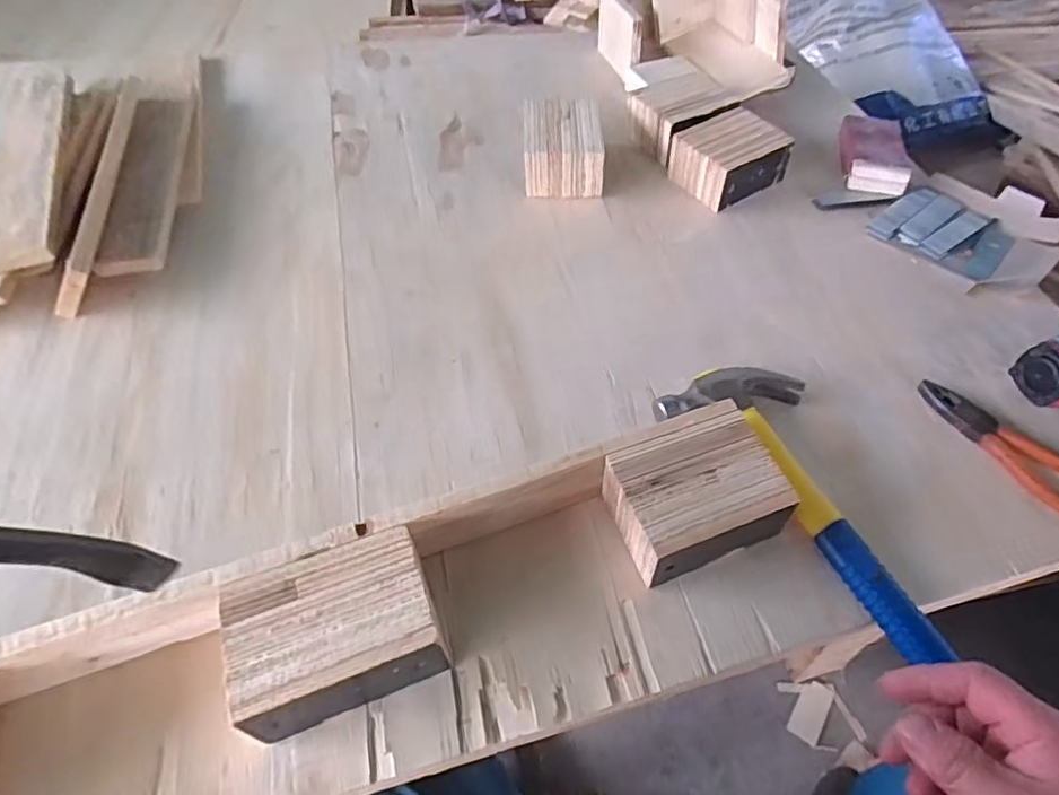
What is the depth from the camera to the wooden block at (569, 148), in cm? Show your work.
Opposite edges: (564, 99), (564, 199)
Actual span parallel to the image plane: about 12.1 cm
Apparent span = 199 - 99 = 100 px
Focal length: about 660 px
Depth = focal length * actual span / apparent span = 660 * 12.1 / 100 = 79.9 cm
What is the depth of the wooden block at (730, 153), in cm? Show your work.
Opposite edges: (675, 183), (783, 130)
Actual span parallel to the image plane: about 14.9 cm
Apparent span = sqrt((783 - 675)^2 + (183 - 130)^2) = 120 px
Depth = focal length * actual span / apparent span = 660 * 14.9 / 120 = 82.0 cm
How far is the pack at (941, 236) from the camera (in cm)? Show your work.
Opposite edges: (887, 207), (1004, 259)
Actual span parallel to the image plane: about 15.4 cm
Apparent span = sqrt((1004 - 887)^2 + (259 - 207)^2) = 128 px
Depth = focal length * actual span / apparent span = 660 * 15.4 / 128 = 79.4 cm
